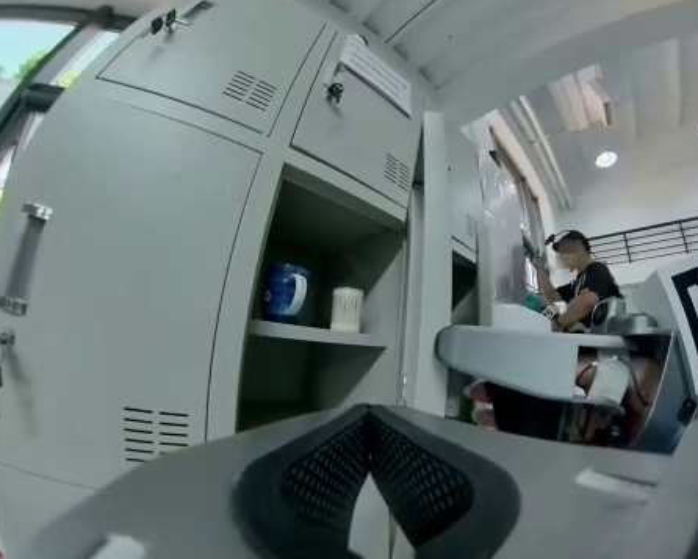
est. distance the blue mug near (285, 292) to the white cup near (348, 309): 11.5 centimetres
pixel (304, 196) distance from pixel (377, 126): 22.2 centimetres
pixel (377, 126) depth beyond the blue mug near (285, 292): 7.6 centimetres
